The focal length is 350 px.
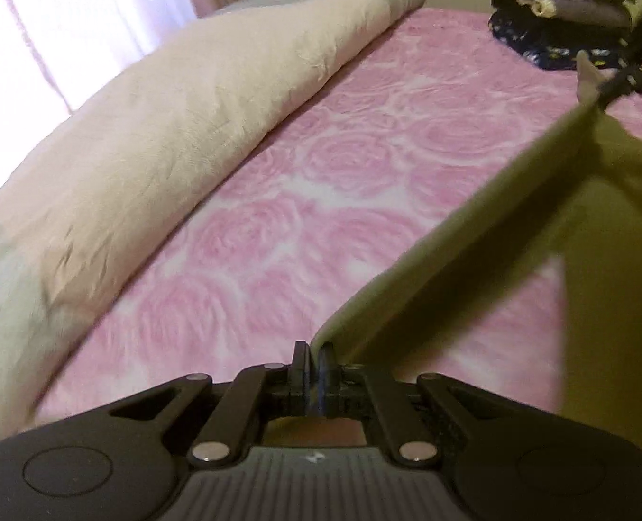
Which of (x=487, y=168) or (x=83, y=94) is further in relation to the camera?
(x=83, y=94)

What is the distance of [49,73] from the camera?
956 mm

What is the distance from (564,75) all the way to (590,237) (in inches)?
14.79

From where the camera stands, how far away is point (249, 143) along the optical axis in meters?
0.454

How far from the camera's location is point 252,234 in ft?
1.232

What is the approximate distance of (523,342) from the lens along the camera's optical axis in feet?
0.778

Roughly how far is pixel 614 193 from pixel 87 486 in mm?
439

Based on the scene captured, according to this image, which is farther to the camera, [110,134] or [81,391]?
[110,134]

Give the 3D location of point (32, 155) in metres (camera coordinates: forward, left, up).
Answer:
(0.545, 0.615, 0.230)

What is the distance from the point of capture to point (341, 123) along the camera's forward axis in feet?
1.514

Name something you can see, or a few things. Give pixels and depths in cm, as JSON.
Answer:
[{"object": "pink rose-patterned bed", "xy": [346, 161], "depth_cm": 40.9}, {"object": "olive-green garment", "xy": [535, 227], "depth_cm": 29.2}, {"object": "cream duvet", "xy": [156, 119], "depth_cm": 42.0}]

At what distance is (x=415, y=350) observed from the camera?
25.9cm

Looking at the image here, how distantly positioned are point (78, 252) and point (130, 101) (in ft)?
1.051

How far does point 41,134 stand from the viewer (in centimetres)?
102.8

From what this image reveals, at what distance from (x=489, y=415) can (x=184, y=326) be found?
306mm

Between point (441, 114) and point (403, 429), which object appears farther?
point (441, 114)

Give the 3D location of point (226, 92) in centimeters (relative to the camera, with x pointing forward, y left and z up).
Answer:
(45.1, 13.2, 23.9)

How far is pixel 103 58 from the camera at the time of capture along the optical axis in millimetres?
1128
